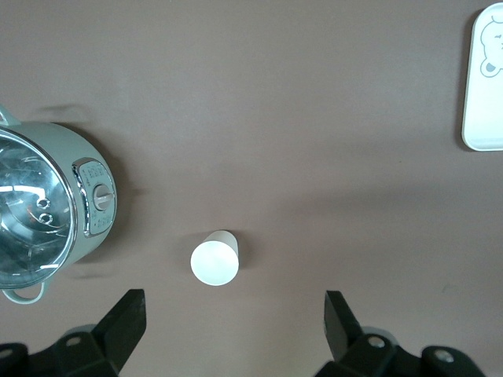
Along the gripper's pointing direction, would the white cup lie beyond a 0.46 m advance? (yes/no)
No.
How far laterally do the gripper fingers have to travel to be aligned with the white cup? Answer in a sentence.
In the left-right direction, the white cup is displaced from the claw by 0.053 m to the left.
